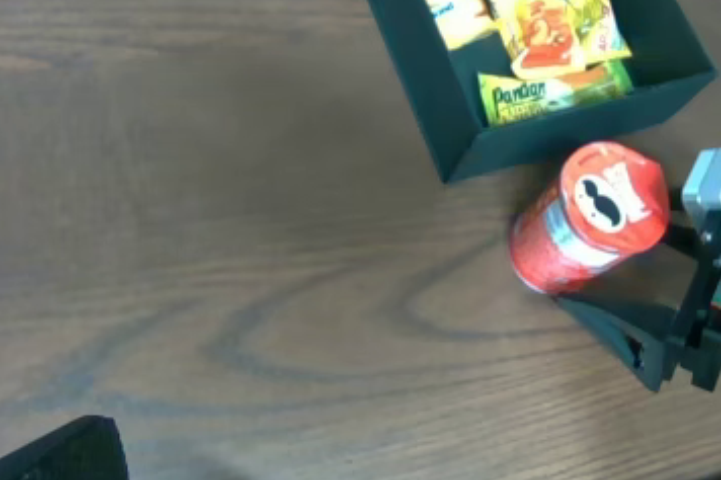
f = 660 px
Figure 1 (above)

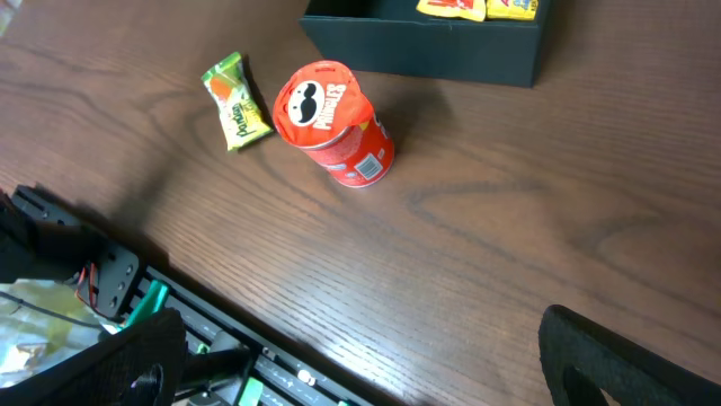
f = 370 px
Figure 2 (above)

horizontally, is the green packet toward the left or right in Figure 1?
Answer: right
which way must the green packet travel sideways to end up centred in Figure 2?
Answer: right
